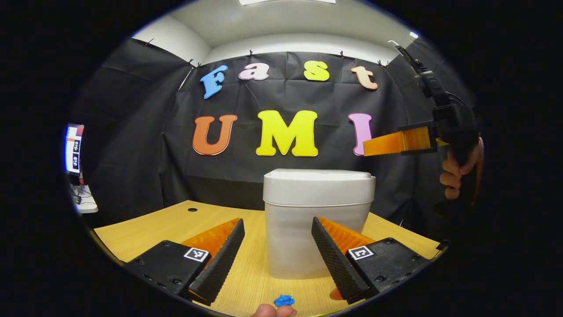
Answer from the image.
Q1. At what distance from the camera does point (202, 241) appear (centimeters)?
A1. Point (202, 241) sits about 8.2cm away.

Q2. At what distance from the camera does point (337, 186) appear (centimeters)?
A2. Point (337, 186) sits about 17.9cm away.

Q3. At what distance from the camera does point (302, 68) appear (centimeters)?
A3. Point (302, 68) sits about 74.9cm away.

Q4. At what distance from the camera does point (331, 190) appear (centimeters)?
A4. Point (331, 190) sits about 17.9cm away.

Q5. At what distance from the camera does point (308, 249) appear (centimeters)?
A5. Point (308, 249) sits about 18.7cm away.

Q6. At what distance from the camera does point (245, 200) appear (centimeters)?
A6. Point (245, 200) sits about 72.0cm away.

